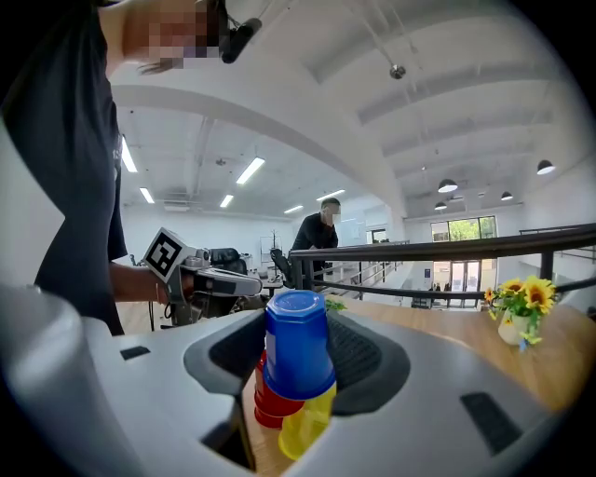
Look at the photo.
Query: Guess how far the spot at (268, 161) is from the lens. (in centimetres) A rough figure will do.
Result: ~368 centimetres
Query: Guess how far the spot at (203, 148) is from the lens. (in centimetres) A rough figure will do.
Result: ~246 centimetres
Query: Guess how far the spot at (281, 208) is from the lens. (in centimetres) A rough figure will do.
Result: ~703 centimetres
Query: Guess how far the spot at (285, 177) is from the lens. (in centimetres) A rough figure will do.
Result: ~467 centimetres
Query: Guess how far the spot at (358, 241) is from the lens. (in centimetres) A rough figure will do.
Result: ~509 centimetres
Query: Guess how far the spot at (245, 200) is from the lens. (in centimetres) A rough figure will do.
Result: ~597 centimetres
